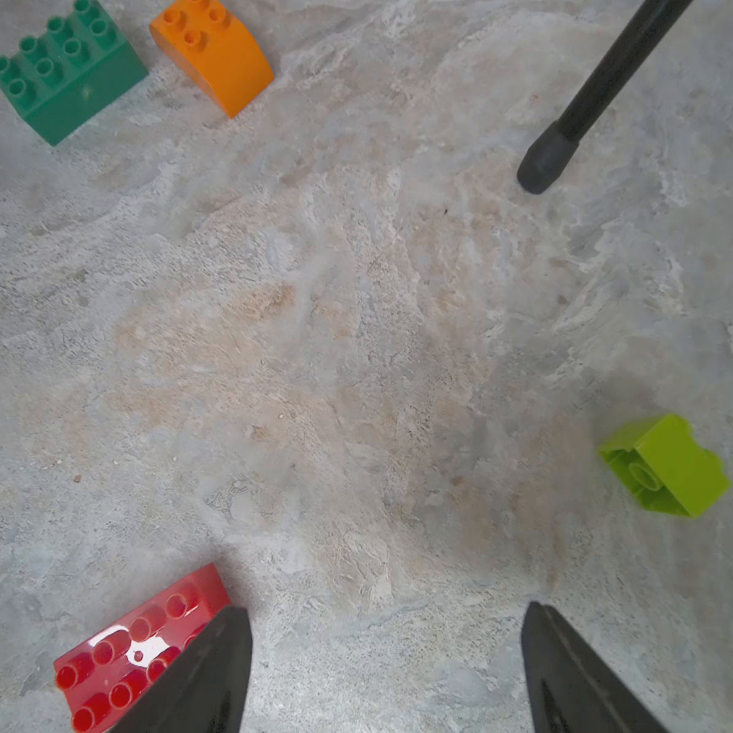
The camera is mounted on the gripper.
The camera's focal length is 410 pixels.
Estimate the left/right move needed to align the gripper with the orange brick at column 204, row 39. left 91 mm
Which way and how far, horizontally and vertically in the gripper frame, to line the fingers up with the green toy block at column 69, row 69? left 159 mm and up 129 mm
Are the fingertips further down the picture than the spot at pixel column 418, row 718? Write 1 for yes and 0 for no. 0
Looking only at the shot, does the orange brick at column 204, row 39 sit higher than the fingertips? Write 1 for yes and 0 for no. 1
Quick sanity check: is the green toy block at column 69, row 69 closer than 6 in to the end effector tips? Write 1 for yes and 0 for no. 0
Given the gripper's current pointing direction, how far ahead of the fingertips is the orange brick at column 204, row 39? 191 mm
